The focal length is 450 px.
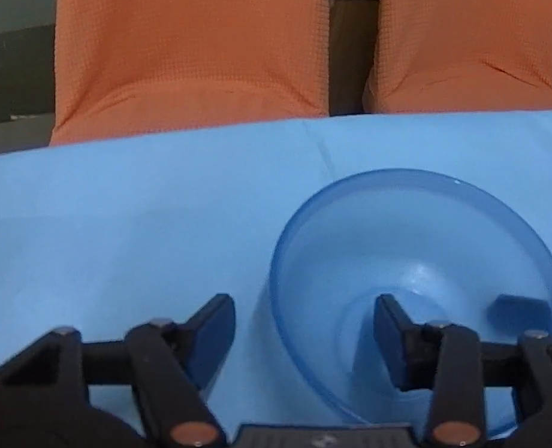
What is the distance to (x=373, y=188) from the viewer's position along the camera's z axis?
0.148 meters

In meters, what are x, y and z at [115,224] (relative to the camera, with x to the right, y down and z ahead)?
(-0.070, 0.001, 0.187)

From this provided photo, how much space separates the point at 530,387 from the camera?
0.239 ft

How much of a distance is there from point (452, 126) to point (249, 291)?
154 mm

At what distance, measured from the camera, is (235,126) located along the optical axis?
0.225 meters

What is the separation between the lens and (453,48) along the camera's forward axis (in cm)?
64.5

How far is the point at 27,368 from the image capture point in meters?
0.078

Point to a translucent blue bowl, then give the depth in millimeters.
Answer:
(434, 253), 148 millimeters

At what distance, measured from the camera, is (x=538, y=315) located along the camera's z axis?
12.8cm

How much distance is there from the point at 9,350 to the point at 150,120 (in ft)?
1.519

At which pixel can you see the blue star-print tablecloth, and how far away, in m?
[134,229], 0.186 m

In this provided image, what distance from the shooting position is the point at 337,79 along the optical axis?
89.5 cm

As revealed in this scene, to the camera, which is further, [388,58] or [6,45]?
[6,45]

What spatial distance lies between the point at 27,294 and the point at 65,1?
1.582 feet

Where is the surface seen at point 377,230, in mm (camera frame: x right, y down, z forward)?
(34, 2, 150)

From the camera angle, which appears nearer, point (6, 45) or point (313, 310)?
point (313, 310)

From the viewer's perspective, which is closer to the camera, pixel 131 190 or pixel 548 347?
pixel 548 347

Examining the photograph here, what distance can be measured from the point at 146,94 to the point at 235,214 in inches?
18.33

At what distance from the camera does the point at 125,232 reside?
0.184m
